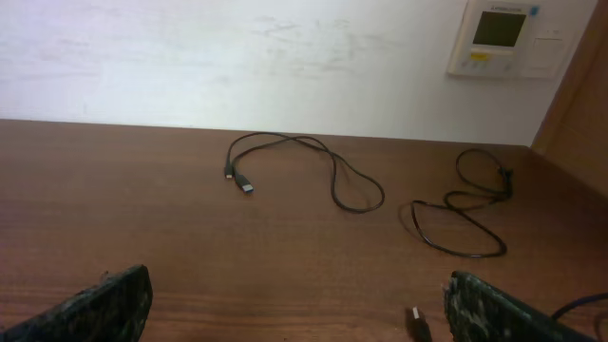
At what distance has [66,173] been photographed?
1.443 ft

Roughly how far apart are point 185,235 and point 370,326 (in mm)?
219

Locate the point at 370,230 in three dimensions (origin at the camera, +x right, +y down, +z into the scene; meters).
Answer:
(0.088, 0.076, 0.387)

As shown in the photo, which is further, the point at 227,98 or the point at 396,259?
the point at 227,98

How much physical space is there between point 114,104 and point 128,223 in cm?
32.8

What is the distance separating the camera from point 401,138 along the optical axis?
2.143ft

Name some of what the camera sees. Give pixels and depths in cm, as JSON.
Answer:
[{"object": "white wall", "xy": [237, 57], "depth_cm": 55.5}, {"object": "thermostat panel", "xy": [502, 36], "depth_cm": 55.1}]

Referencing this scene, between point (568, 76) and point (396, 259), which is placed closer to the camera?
point (396, 259)

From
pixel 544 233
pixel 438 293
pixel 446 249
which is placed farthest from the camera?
pixel 544 233

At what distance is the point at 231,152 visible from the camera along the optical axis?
0.54m

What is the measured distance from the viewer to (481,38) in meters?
0.55

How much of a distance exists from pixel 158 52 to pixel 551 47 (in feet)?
2.36

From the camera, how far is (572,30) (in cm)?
55.5

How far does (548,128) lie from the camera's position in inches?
25.04

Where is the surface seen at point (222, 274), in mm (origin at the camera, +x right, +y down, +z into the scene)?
(-79, 105, 308)

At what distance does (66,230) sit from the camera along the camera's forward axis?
1.123 ft

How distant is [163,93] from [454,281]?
601 mm

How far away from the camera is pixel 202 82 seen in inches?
22.53
